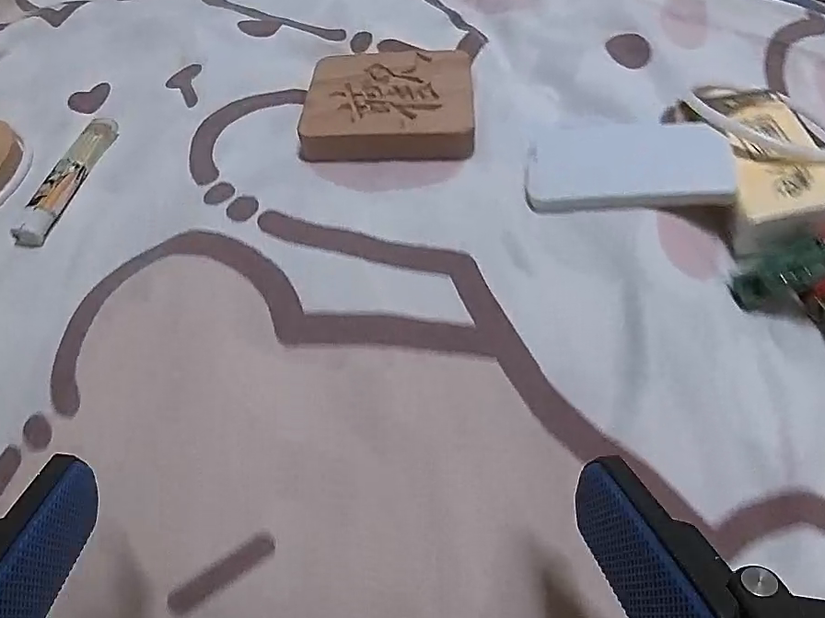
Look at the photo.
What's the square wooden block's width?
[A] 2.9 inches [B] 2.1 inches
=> A
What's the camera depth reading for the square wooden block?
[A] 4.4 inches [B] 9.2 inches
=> B
